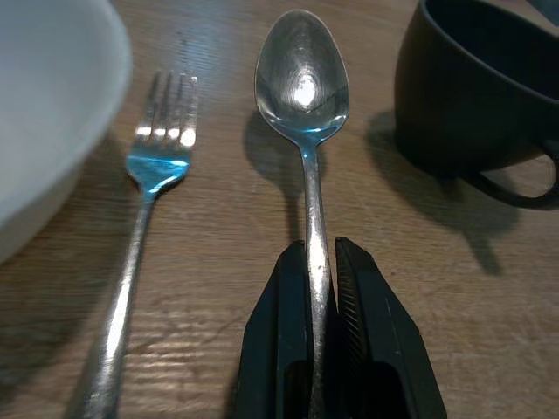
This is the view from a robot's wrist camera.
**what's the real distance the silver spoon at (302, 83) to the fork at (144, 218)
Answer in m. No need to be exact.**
Roughly 0.08 m.

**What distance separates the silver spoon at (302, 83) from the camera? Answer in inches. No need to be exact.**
6 in from the camera.

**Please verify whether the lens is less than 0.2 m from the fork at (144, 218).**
Yes

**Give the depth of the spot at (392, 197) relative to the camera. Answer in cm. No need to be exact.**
The spot at (392, 197) sits about 17 cm away.

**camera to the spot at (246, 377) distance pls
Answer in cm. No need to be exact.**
Close to 6 cm.

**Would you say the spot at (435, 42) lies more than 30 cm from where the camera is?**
No

